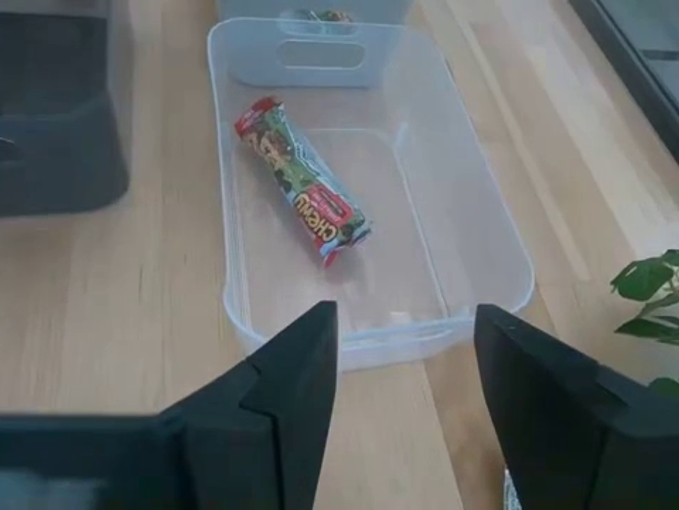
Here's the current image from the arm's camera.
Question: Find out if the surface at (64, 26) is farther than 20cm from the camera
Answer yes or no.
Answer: yes

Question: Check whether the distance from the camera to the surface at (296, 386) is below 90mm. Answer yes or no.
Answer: yes

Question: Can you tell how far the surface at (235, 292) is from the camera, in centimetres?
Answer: About 26.6cm from the camera.

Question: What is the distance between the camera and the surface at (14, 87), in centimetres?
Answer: The camera is 31.0cm from the surface at (14, 87).

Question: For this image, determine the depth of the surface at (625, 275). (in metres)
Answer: Close to 0.240m.

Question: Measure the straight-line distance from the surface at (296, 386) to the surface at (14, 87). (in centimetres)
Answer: About 34.4cm.

